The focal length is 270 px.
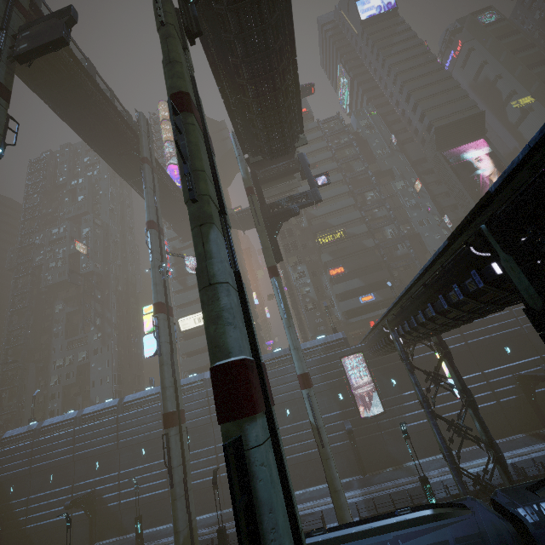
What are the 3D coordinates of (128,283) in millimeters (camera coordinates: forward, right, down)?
(65250, -34562, 2753)

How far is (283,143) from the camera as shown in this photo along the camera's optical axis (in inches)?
915

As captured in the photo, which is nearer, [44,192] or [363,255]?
[363,255]

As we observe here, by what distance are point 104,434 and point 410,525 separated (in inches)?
1482

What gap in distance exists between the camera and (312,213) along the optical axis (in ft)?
165

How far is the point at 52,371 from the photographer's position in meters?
53.9

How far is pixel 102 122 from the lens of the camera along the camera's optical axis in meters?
30.6

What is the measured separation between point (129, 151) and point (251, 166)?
54.5ft

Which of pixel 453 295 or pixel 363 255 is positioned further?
pixel 363 255

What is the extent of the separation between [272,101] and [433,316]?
17.6 m

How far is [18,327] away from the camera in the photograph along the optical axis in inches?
2208

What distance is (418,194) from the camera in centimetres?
5056

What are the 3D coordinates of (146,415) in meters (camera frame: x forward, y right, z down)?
(33.62, -15.60, 17.71)

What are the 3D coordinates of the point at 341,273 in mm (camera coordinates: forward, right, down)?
(45062, 11477, 211)

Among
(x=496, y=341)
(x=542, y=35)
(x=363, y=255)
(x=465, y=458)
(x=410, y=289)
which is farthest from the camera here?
(x=542, y=35)

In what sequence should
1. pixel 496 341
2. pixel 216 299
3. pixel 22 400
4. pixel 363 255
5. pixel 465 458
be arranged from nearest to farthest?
pixel 216 299
pixel 465 458
pixel 496 341
pixel 363 255
pixel 22 400

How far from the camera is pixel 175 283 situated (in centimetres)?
5281

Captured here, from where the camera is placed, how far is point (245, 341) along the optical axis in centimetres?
633

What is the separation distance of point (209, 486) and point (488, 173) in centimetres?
9848

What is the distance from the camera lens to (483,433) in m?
16.5

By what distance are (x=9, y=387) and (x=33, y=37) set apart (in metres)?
61.6

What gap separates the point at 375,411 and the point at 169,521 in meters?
25.1

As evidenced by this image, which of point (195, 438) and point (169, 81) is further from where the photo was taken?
point (195, 438)
